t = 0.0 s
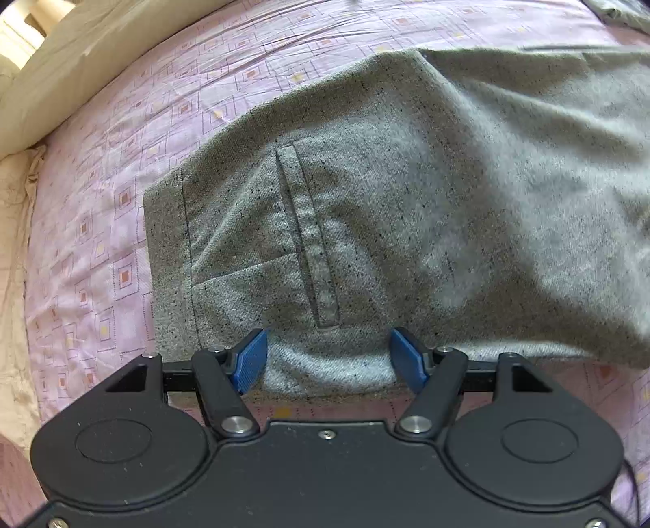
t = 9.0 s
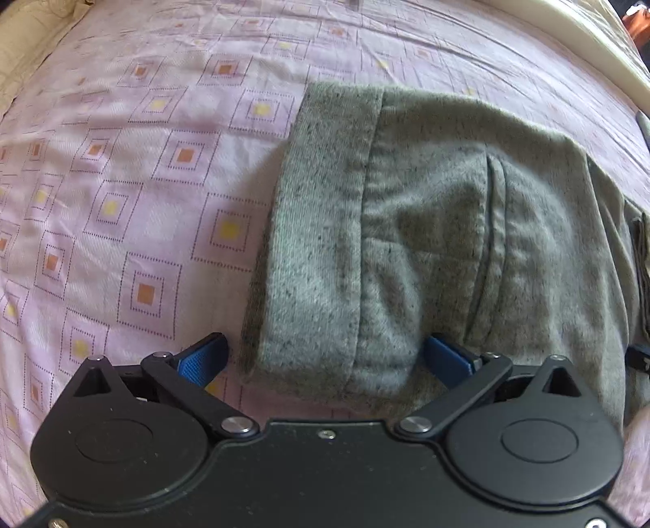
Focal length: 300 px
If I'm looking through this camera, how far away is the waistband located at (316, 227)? The waistband located at (316, 227) lies at roughly 0.126 m from the camera.
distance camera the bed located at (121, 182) From the lens, the bed located at (121, 182) is about 0.158 m away.
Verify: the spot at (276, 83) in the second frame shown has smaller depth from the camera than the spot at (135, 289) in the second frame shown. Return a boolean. false
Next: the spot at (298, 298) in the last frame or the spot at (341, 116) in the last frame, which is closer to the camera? Out of the spot at (298, 298) in the last frame and the spot at (341, 116) in the last frame, closest to the camera is the spot at (298, 298) in the last frame.
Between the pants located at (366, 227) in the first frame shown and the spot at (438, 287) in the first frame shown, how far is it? The straight-line distance between the spot at (438, 287) in the first frame shown and the pants located at (366, 227) in the first frame shown is 0.049 m.
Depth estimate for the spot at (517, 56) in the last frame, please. The spot at (517, 56) in the last frame lies at roughly 0.264 m from the camera.
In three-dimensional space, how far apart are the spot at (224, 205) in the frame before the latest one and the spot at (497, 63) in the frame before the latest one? The segment joining the spot at (224, 205) in the frame before the latest one and the spot at (497, 63) in the frame before the latest one has a length of 0.228 m.
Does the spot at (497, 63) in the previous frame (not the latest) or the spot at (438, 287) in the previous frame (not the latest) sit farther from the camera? Of the spot at (497, 63) in the previous frame (not the latest) and the spot at (438, 287) in the previous frame (not the latest), the more remote from the camera is the spot at (497, 63) in the previous frame (not the latest).
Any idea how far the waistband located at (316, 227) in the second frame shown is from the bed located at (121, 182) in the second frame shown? A string stretched from the waistband located at (316, 227) in the second frame shown to the bed located at (121, 182) in the second frame shown would measure 0.137 m.
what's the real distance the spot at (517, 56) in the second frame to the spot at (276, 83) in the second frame The spot at (276, 83) in the second frame lies at a distance from the spot at (517, 56) in the second frame of about 0.326 m.
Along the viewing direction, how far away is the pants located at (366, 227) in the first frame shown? The camera is separated from the pants located at (366, 227) in the first frame shown by 0.158 m.
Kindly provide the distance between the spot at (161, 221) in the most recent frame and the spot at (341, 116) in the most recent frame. Taking depth into account, the spot at (161, 221) in the most recent frame and the spot at (341, 116) in the most recent frame are 0.114 m apart.
